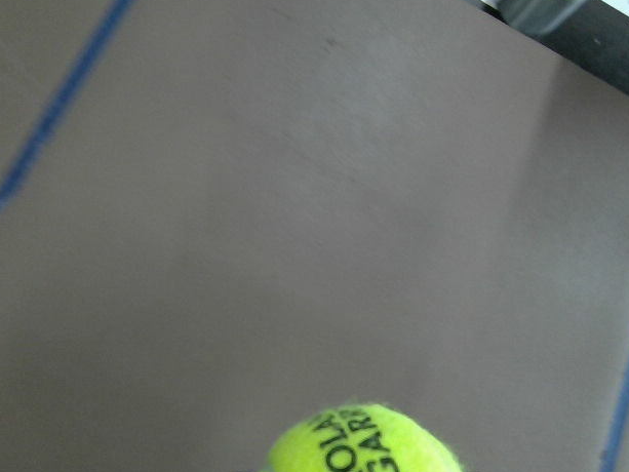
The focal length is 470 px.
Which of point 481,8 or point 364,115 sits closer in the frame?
point 364,115

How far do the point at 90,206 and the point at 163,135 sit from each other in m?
0.058

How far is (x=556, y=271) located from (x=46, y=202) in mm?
316

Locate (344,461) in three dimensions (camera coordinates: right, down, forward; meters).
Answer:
(0.008, 0.059, 0.125)

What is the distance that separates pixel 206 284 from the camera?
0.272 metres

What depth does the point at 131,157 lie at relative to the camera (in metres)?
0.274

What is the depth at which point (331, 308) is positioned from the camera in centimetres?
28.4

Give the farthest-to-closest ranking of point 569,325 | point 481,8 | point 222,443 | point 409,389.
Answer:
point 481,8 > point 569,325 > point 409,389 > point 222,443

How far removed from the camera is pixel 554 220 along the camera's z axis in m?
0.320

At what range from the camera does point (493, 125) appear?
0.321 meters

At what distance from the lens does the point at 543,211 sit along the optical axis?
0.320m

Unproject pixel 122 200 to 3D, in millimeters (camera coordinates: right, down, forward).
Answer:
(-109, -20, 270)

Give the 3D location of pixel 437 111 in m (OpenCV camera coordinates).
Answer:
(0.082, -0.083, 0.315)

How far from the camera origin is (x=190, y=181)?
27.9 cm

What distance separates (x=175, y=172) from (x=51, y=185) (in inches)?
2.65

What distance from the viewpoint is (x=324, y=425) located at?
0.139m

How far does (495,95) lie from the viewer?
12.78 inches

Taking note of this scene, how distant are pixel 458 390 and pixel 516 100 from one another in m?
0.199

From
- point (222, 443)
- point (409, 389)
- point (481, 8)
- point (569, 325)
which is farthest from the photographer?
point (481, 8)

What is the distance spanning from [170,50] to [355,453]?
0.253 meters

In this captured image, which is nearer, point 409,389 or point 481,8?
point 409,389

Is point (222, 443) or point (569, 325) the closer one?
point (222, 443)

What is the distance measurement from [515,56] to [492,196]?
4.07 inches
